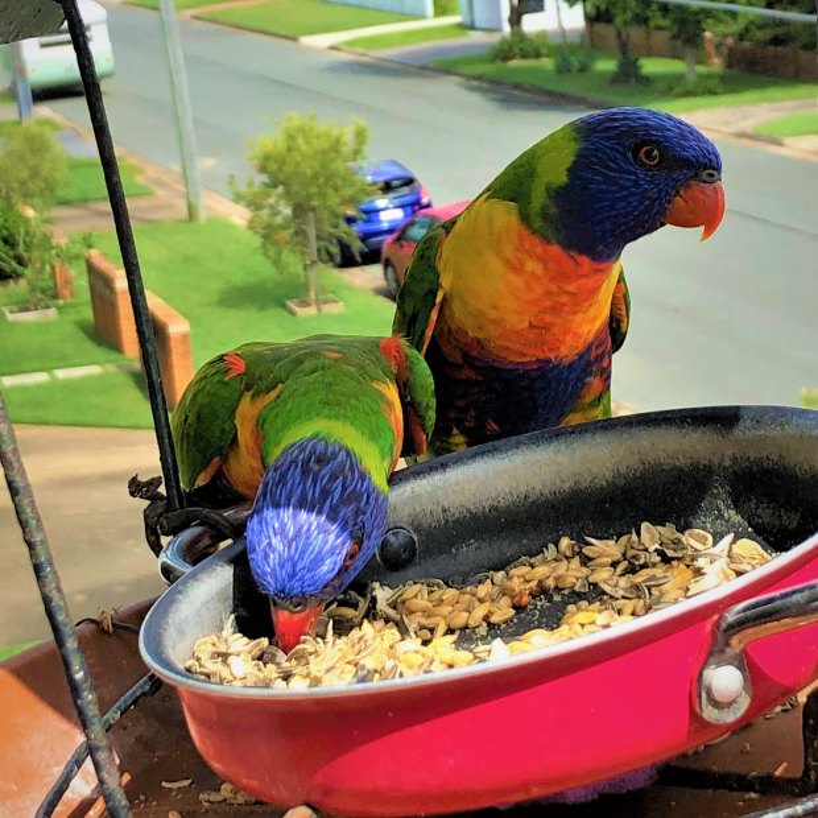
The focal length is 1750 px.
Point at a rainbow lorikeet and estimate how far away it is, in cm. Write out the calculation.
Pixel: (549, 272)
Opposite edges: (430, 449), (670, 116)
Apparent size = √((670 − 430)² + (449 − 116)²) = 410 px
True size ≈ 16.0 cm
Distance = focal length × true size ÷ apparent size = 1750 × 16.0 ÷ 410 = 68.3 cm
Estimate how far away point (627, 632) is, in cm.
41.4
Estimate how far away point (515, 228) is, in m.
0.67
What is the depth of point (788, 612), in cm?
41.0
